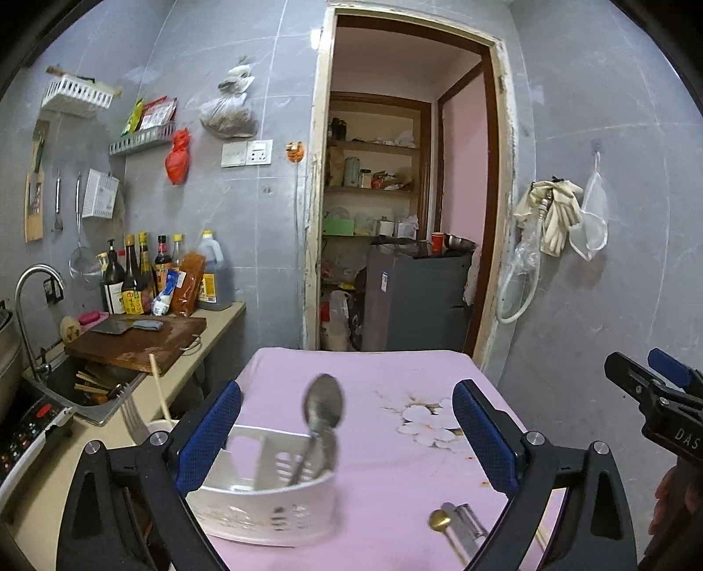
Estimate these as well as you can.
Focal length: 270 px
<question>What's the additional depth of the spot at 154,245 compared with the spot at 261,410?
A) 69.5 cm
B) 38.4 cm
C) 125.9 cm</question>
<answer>B</answer>
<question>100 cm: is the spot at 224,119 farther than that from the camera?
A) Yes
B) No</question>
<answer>B</answer>
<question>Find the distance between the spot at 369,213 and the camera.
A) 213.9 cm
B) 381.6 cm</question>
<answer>A</answer>
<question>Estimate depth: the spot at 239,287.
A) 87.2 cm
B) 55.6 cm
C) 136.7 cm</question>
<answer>A</answer>
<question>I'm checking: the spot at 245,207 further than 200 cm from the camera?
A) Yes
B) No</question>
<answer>B</answer>
